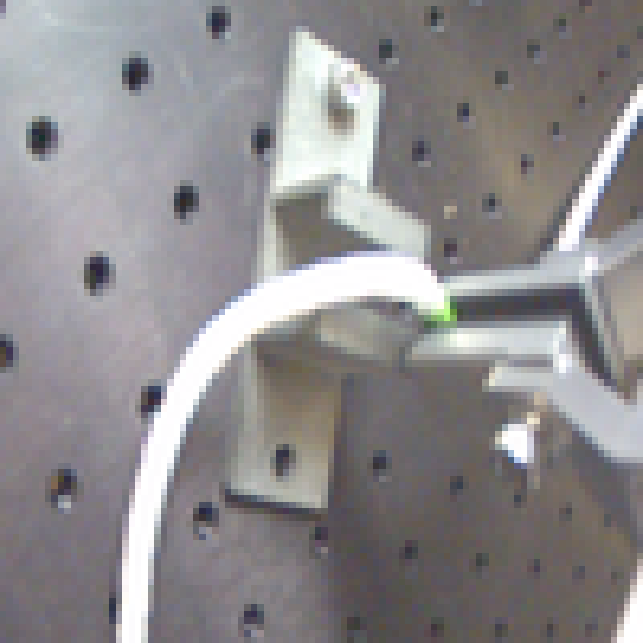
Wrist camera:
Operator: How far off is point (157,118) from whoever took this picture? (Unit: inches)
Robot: ~5.4 in
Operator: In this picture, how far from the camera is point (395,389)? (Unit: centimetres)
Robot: ~18.2 cm
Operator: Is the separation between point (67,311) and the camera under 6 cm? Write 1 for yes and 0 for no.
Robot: 0
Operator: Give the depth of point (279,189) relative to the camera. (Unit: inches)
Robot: ~6.0 in
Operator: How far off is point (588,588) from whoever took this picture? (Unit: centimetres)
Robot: ~25.3 cm
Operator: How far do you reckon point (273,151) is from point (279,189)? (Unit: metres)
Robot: ~0.009 m
